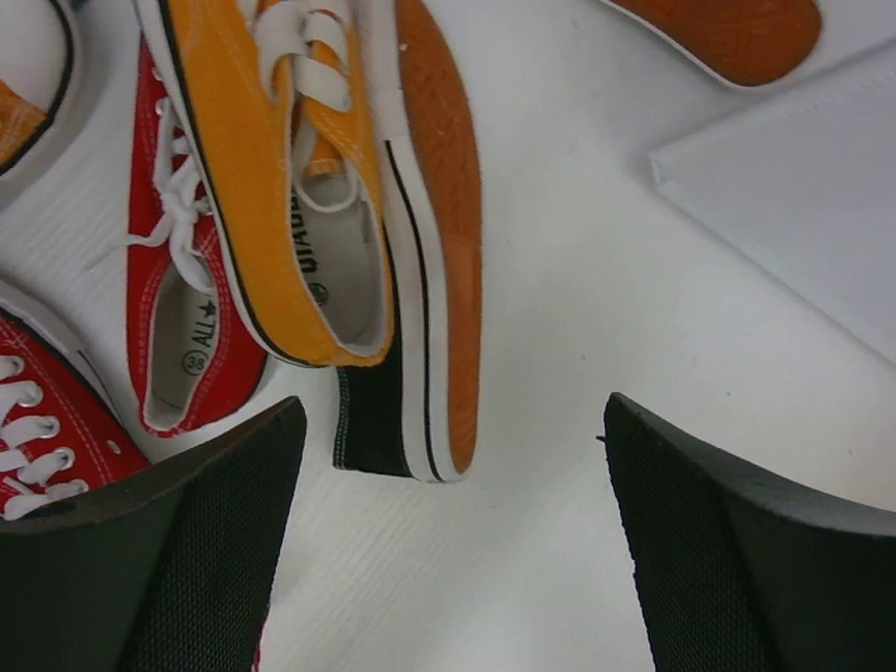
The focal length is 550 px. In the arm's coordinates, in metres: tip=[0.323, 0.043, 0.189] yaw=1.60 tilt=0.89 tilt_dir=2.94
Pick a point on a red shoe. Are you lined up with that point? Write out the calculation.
Red shoe: at (206, 363)
Where the gripper would land if it went straight down: (382, 370)
Error right in the picture ≈ -0.080 m
Error up in the picture ≈ 0.006 m
Picture right, in the arm's axes = (cos(yaw), sin(yaw)) = (cos(1.60), sin(1.60)) = (-0.029, 1.000)
Picture up, in the arm's axes = (-sin(yaw), cos(yaw)) = (-1.000, -0.029)
Move = error right · picture right + error up · picture up = -0.080 · (-0.029, 1.000) + 0.006 · (-1.000, -0.029) = (-0.004, -0.080) m
Target = tip + move = (0.323, 0.043) + (-0.004, -0.080) = (0.319, -0.037) m
Length of the move = √((-0.004)² + (-0.080)²) = 0.080 m
Lined up (within 0.02 m)? 0.080 ≥ 0.02, so no
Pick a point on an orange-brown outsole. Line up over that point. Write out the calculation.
Orange-brown outsole: at (437, 105)
Where the gripper would land if it went straight down: (382, 370)
Error right in the picture ≈ 0.027 m
Error up in the picture ≈ 0.129 m
Picture right, in the arm's axes = (cos(yaw), sin(yaw)) = (cos(1.60), sin(1.60)) = (-0.029, 1.000)
Picture up, in the arm's axes = (-sin(yaw), cos(yaw)) = (-1.000, -0.029)
Move = error right · picture right + error up · picture up = 0.027 · (-0.029, 1.000) + 0.129 · (-1.000, -0.029) = (-0.130, 0.023) m
Target = tip + move = (0.323, 0.043) + (-0.130, 0.023) = (0.193, 0.066) m
Length of the move = √((-0.130)² + 0.023²) = 0.132 m
Lined up before the move (within 0.02 m)? 0.132 ≥ 0.02, so no
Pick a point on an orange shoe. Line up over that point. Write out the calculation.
Orange shoe: at (262, 76)
Where the gripper would land if it went straight down: (382, 370)
Error right in the picture ≈ -0.051 m
Error up in the picture ≈ 0.113 m
Picture right, in the arm's axes = (cos(yaw), sin(yaw)) = (cos(1.60), sin(1.60)) = (-0.029, 1.000)
Picture up, in the arm's axes = (-sin(yaw), cos(yaw)) = (-1.000, -0.029)
Move = error right · picture right + error up · picture up = -0.051 · (-0.029, 1.000) + 0.113 · (-1.000, -0.029) = (-0.112, -0.054) m
Target = tip + move = (0.323, 0.043) + (-0.112, -0.054) = (0.211, -0.011) m
Length of the move = √((-0.112)² + (-0.054)²) = 0.124 m
Lined up before the move (within 0.02 m)? 0.124 ≥ 0.02, so no
